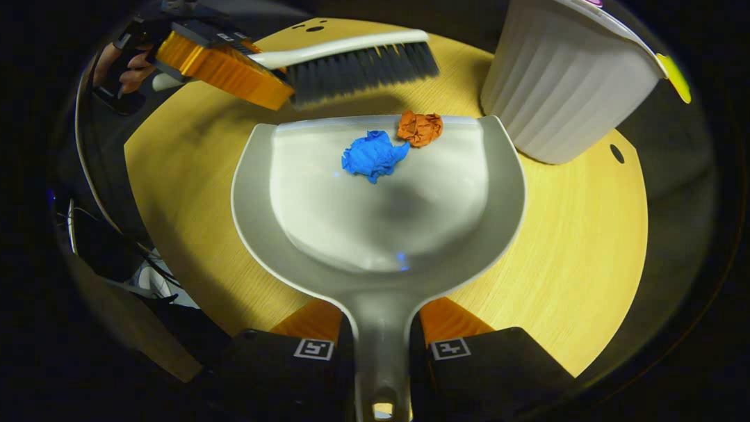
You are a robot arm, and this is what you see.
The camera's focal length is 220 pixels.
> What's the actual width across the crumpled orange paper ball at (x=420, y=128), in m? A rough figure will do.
0.04 m
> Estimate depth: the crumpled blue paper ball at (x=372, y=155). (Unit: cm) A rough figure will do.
17 cm
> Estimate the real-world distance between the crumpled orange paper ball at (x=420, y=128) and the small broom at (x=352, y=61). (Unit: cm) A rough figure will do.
8 cm
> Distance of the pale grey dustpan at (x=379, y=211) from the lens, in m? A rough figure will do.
0.17 m
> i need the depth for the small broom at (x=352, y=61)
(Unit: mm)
151 mm
